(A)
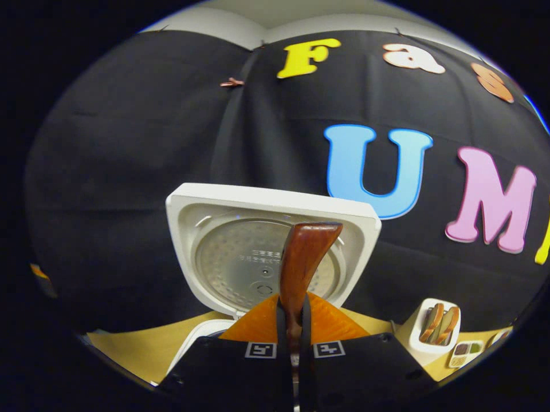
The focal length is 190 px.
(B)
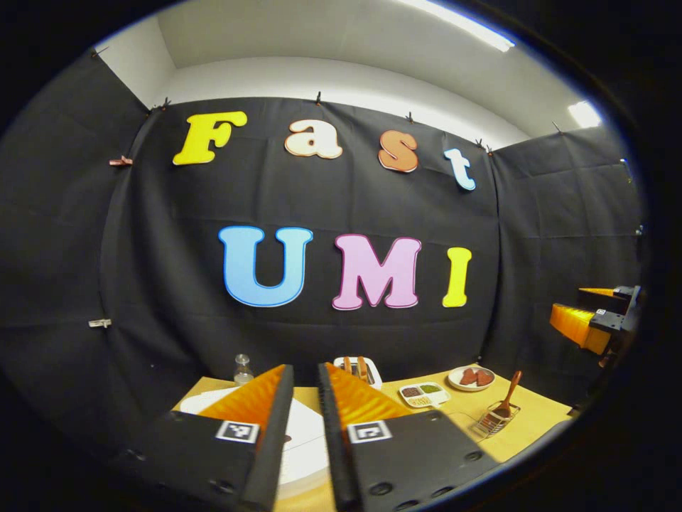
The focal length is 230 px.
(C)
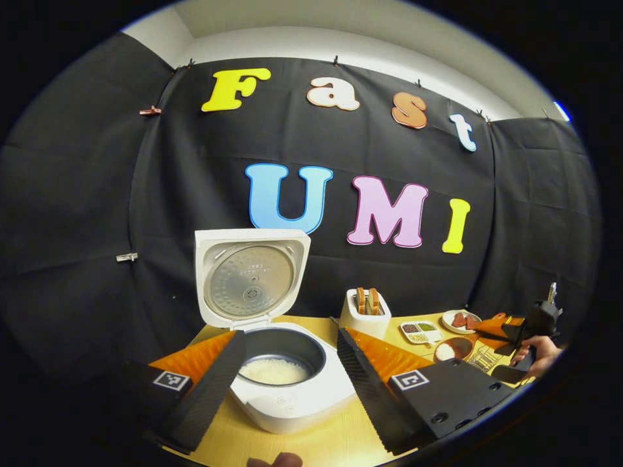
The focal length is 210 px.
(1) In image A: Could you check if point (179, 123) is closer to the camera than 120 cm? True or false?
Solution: true
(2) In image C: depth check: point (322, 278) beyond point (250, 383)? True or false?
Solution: true
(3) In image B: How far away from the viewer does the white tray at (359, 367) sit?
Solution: 53.5 cm
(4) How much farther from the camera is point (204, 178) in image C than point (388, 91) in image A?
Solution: 31.4 cm
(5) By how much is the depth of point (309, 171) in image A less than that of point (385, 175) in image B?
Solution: 34.3 cm
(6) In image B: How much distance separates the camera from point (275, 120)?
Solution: 78.0 cm
